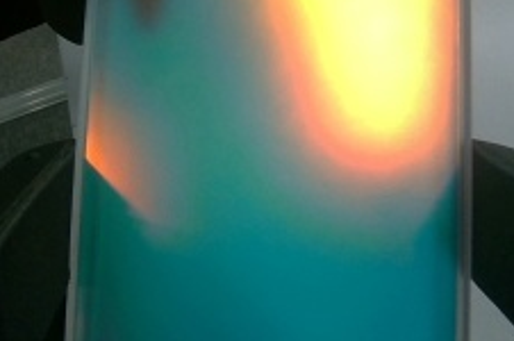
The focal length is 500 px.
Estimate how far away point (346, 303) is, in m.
0.077
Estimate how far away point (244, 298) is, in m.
0.077
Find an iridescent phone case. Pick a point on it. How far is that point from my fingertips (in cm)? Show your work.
Where the fingertips would meet: pixel (261, 173), depth ~ 11.2 cm
Iridescent phone case: pixel (267, 289), depth ~ 7.7 cm
Forward = object depth - fingertip depth = 7.7 - 11.2 = -3.5 cm
Right of the fingertips ~ -0.2 cm
Down from the fingertips ~ 1.6 cm
Straight-line distance = sqrt(forward**2 + right**2 + down**2) = sqrt((-3.5)**2 + (-0.2)**2 + 1.6**2) = 3.9 cm
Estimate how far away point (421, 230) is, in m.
0.079
